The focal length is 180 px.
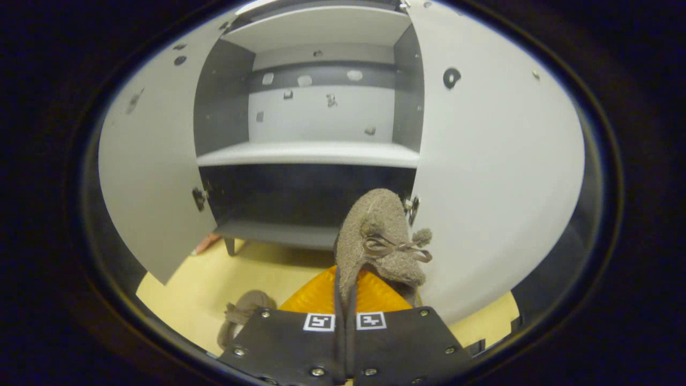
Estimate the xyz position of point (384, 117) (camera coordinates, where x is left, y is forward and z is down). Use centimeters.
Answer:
(-13.5, 50.0, -29.6)

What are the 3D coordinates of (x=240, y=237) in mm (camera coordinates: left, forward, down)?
(211, 298, 94)

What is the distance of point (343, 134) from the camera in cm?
53.4

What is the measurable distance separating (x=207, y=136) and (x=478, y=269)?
21.62 inches

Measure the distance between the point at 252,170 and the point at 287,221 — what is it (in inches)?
11.56

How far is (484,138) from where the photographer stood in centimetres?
10.8

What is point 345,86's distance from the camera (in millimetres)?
443

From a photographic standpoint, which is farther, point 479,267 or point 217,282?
point 217,282

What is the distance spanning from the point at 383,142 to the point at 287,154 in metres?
0.381

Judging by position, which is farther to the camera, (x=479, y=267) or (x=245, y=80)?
(x=245, y=80)

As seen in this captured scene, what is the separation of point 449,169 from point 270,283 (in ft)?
1.314

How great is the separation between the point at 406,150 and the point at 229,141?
483 millimetres

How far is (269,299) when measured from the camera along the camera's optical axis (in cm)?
25.9

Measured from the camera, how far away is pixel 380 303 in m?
0.081

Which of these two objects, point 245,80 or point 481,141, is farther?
point 245,80

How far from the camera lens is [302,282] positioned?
0.321 meters

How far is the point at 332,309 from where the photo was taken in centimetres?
7.4

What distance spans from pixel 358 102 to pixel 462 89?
0.421 m

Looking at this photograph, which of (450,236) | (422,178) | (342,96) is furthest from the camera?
(342,96)

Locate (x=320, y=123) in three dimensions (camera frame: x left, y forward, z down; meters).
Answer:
(0.075, 0.515, -0.273)

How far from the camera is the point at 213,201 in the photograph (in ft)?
1.020

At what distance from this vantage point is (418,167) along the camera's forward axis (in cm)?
26.2

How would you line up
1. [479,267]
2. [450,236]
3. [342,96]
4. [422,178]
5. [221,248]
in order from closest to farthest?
[479,267], [450,236], [422,178], [221,248], [342,96]
